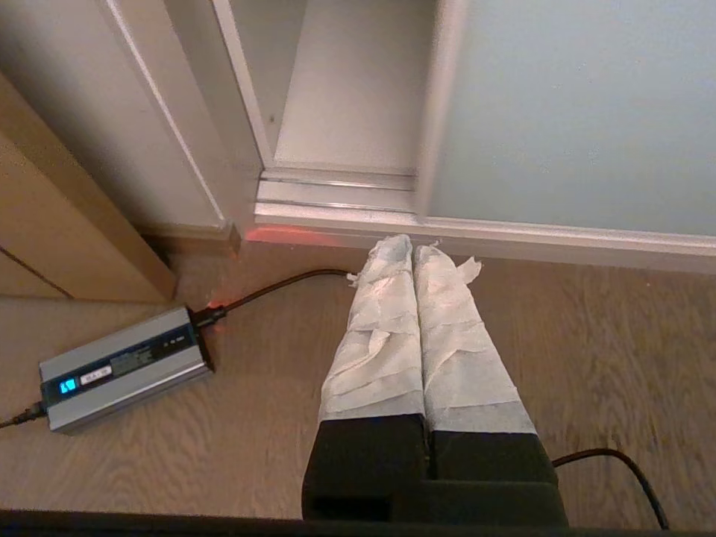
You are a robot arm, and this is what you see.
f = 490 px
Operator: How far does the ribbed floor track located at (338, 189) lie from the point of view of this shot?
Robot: about 77.8 centimeters
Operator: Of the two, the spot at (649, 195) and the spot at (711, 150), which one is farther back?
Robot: the spot at (649, 195)
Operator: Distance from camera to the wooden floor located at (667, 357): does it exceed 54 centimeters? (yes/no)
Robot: yes
